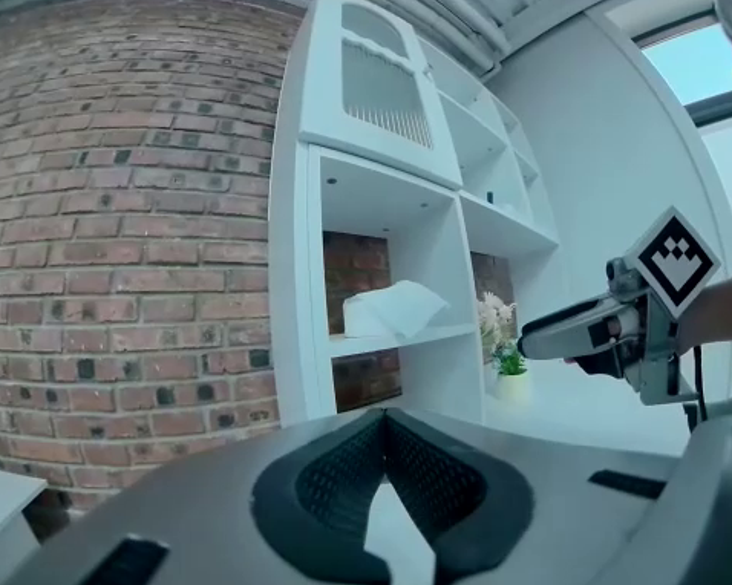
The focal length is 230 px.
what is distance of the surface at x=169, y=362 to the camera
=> about 15 inches
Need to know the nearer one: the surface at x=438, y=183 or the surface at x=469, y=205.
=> the surface at x=438, y=183
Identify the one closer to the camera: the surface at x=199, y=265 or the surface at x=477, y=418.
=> the surface at x=477, y=418
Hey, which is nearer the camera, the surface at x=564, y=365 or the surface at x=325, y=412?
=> the surface at x=325, y=412
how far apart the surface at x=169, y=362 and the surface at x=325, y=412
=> about 15 inches
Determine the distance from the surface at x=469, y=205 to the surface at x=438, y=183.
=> about 5 inches
